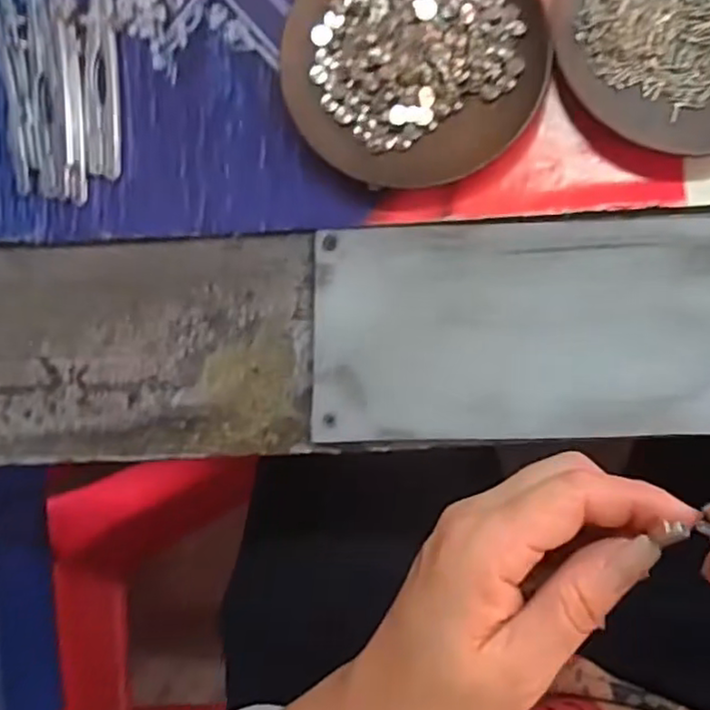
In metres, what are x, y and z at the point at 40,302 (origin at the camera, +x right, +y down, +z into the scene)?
(-0.143, -0.026, 0.349)

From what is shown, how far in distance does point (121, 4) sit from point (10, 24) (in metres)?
0.054

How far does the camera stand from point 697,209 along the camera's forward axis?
26.6 centimetres

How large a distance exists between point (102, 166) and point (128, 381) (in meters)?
0.102

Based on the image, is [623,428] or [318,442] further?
[318,442]

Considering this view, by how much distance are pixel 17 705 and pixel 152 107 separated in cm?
38.9

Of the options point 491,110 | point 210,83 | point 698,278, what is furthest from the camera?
point 210,83

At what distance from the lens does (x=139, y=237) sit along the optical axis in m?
0.334

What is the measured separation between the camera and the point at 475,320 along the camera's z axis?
282 millimetres

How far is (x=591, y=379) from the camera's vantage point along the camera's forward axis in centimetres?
27.1

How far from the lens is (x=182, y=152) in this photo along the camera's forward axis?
13.01 inches

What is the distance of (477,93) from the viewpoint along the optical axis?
286 millimetres

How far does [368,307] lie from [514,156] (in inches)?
3.67

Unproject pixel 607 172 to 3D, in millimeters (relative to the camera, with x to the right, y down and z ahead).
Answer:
(112, -81, 275)

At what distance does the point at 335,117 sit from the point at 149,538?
0.446 metres

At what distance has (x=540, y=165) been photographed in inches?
11.10

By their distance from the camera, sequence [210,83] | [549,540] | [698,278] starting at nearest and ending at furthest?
[549,540]
[698,278]
[210,83]

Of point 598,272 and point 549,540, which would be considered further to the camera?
point 598,272

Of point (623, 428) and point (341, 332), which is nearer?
point (623, 428)

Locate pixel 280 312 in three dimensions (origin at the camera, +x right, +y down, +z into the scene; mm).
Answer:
(-30, -20, 317)

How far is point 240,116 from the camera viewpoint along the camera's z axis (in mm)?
324

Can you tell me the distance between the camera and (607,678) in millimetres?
357

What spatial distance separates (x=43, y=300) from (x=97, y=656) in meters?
0.344
